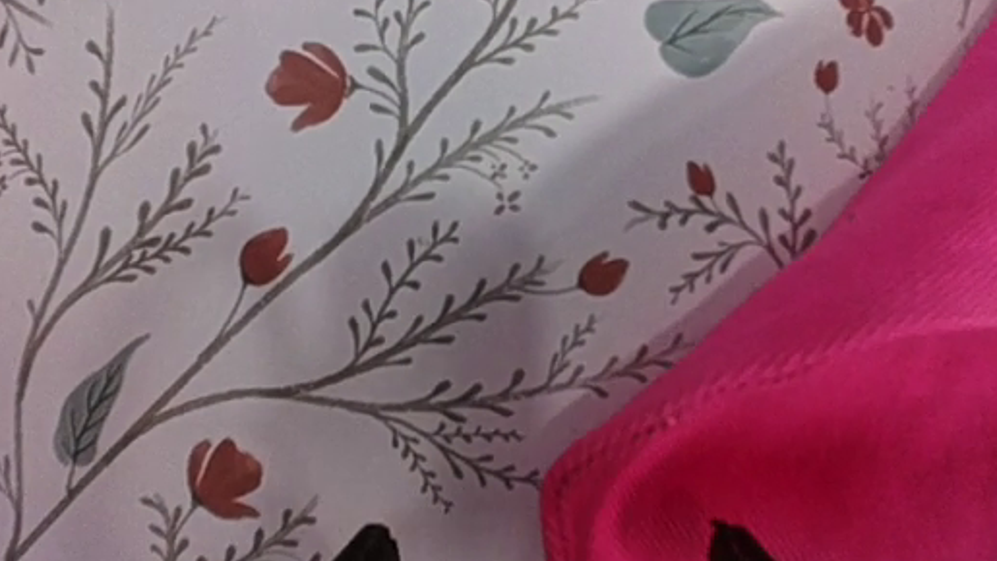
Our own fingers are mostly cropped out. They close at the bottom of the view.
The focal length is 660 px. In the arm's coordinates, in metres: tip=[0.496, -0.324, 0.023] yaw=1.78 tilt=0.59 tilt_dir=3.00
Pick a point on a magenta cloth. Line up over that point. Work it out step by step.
Magenta cloth: pixel (906, 414)
Where the gripper would land: (543, 540)
Offset right in the image ≈ 0.084 m
Offset up in the image ≈ 0.013 m
Image right, in the arm's axes = (cos(yaw), sin(yaw)) = (cos(1.78), sin(1.78)) = (-0.208, 0.978)
Image up, in the arm's axes = (-sin(yaw), cos(yaw)) = (-0.978, -0.208)
Move = offset right * image right + offset up * image up = 0.084 * (-0.208, 0.978) + 0.013 * (-0.978, -0.208) = (-0.030, 0.079) m
Goal = tip + move = (0.496, -0.324) + (-0.030, 0.079) = (0.466, -0.245) m
Length of the move = sqrt((-0.030)^2 + 0.079^2) = 0.085 m
Lined up to begin with (within 0.02 m)? 0.085 >= 0.02, so no
